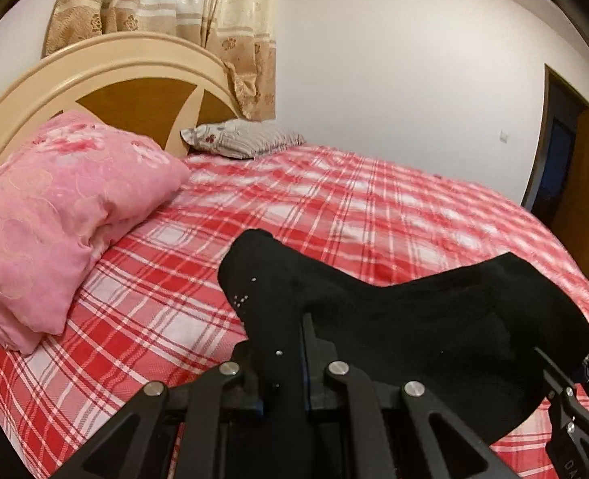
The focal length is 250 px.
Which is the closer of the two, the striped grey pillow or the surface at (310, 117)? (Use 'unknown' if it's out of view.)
the striped grey pillow
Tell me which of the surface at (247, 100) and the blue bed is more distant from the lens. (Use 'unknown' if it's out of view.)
unknown
